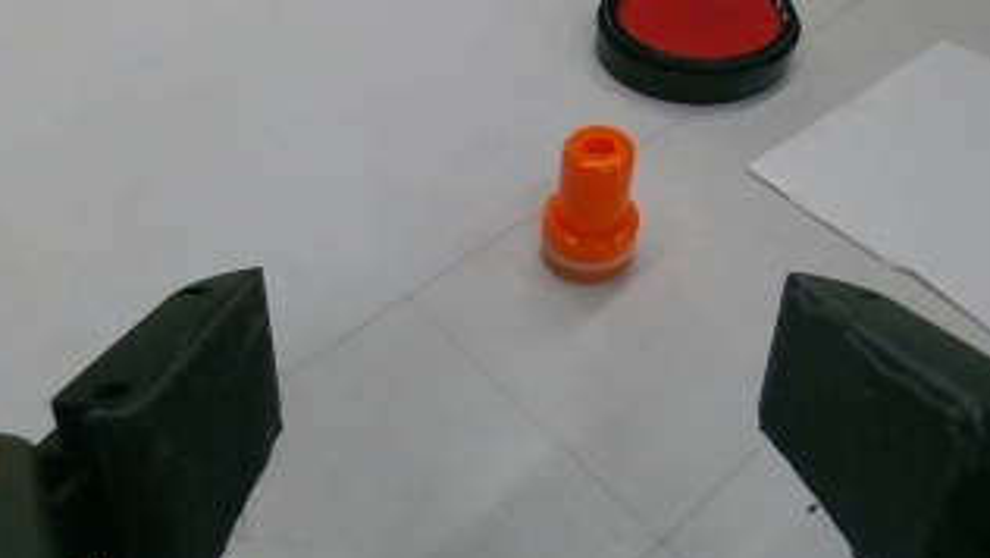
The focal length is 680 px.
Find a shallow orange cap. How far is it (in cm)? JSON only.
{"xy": [590, 214], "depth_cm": 17.1}
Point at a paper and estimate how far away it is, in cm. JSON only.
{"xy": [966, 170], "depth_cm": 20.5}
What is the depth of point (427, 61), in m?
0.245
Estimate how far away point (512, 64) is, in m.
0.243
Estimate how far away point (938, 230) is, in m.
0.191
